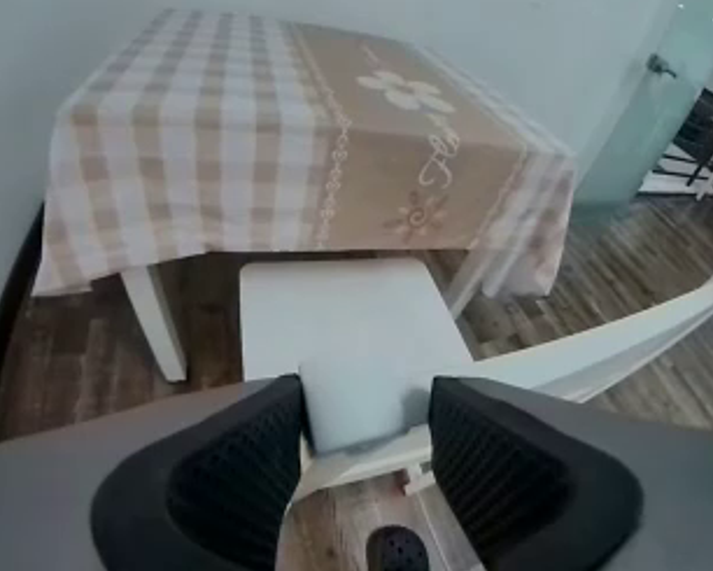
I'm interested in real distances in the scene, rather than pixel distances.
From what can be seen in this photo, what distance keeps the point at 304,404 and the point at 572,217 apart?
2198mm

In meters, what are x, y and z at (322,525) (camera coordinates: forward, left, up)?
(0.768, 0.079, -0.558)

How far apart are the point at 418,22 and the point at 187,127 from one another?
0.91 meters

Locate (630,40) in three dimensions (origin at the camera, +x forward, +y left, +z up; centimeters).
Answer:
(110.1, -128.6, 106.8)

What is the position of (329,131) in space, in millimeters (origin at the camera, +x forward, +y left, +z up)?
(401, 34, 187)

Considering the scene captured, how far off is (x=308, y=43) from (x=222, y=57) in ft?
0.79

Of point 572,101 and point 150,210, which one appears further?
point 572,101

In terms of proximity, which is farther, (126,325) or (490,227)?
(126,325)

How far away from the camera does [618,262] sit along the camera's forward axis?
5.694 ft

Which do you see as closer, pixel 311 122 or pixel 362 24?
pixel 311 122

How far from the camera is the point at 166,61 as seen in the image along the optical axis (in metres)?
0.42

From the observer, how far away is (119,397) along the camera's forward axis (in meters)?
0.82

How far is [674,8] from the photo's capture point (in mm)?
916

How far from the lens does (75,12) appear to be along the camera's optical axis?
58.6cm

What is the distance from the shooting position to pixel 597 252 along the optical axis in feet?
5.70

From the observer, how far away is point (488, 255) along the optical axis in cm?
76.8

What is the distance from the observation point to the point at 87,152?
0.33 m

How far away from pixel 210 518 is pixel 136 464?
0.065 ft

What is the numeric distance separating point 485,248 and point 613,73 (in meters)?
1.42

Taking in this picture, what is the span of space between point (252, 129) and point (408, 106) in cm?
26.3

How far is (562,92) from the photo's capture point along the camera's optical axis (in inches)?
48.82

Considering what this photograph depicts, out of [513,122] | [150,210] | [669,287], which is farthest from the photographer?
[669,287]

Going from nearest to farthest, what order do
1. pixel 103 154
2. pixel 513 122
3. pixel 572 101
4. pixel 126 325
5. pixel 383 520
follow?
pixel 103 154, pixel 513 122, pixel 383 520, pixel 126 325, pixel 572 101
